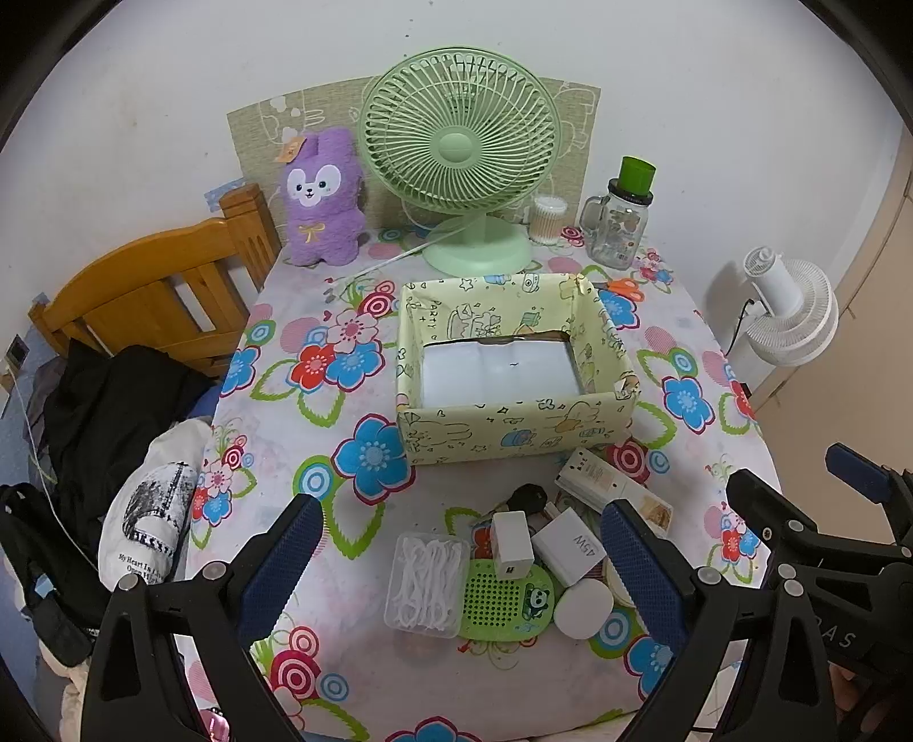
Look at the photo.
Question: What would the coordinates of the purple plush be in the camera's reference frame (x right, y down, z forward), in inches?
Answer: -7.9, -11.4, 16.7

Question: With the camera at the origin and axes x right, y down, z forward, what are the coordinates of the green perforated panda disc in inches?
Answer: 1.5, 6.6, 10.1

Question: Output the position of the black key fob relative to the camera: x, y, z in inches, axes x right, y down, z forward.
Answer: 2.5, 3.6, 12.2

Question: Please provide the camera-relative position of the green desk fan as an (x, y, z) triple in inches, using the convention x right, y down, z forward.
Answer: 0.1, -9.7, 11.5

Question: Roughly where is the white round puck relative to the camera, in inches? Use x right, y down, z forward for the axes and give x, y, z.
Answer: 4.1, 6.9, 9.5

